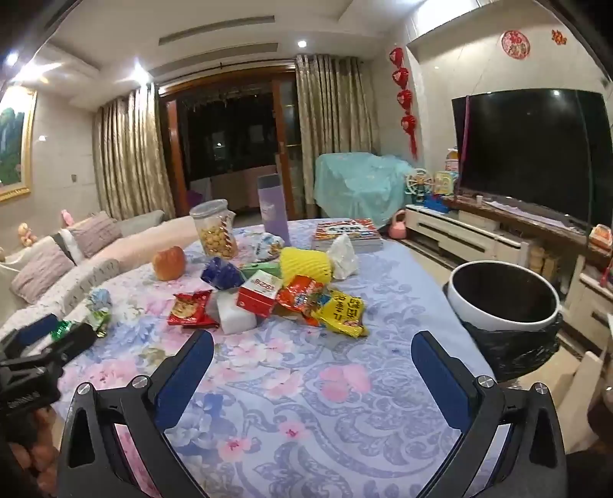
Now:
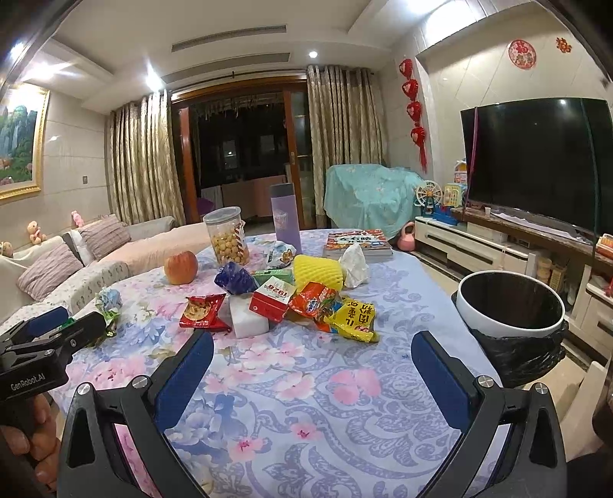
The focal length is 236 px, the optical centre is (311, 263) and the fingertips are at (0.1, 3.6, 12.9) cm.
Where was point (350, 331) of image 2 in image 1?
[338, 326]
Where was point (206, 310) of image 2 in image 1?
[193, 307]
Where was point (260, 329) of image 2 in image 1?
[248, 324]
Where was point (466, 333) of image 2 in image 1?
[458, 327]
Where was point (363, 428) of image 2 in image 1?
[353, 426]
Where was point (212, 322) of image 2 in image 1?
[200, 319]
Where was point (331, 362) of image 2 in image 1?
[319, 358]
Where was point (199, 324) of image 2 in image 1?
[187, 321]
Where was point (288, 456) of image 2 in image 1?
[277, 455]
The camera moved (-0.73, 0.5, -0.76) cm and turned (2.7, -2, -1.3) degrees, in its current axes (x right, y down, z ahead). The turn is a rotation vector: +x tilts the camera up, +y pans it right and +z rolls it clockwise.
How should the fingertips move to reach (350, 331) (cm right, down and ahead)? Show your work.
Same point in image 1: (338, 326)
Lens distortion: small
Without the rotation = (338, 326) rotated by (-2.7, 2, 1.3) degrees = (345, 339)
Shift in y = 339 − 331 = 8 px, too small to triangulate
Estimated depth ≈ 25.8 cm
Right of the camera ≈ 4.4 cm
Down from the camera ≈ 7.8 cm
Offset = (right, down, depth) − fingertips = (4.4, 7.8, 25.8) − (0.1, 3.6, 12.9) = (4.3, 4.2, 12.9) cm
Between the fingers? no
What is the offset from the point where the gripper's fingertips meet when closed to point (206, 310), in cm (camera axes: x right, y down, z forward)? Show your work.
Same point in image 1: (193, 307)
Lens distortion: too large to triangulate
Estimated depth ≈ 33.3 cm
Right of the camera ≈ -16.2 cm
Down from the camera ≈ 7.3 cm
Offset = (right, down, depth) − fingertips = (-16.2, 7.3, 33.3) − (0.1, 3.6, 12.9) = (-16.3, 3.7, 20.4) cm
Between the fingers? no
